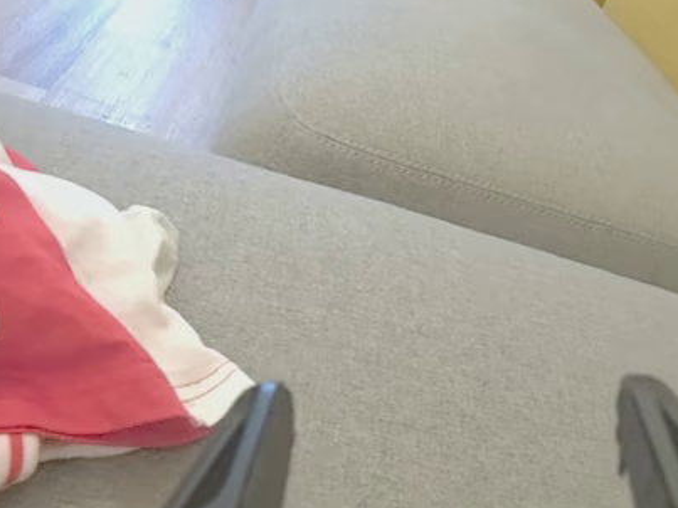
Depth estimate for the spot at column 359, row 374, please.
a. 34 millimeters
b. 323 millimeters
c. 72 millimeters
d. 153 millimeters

b.

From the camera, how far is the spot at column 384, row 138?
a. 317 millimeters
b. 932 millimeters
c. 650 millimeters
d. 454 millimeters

c.

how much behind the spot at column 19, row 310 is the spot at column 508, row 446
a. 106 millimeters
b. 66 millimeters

b.

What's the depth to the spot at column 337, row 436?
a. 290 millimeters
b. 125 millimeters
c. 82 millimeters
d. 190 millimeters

a.

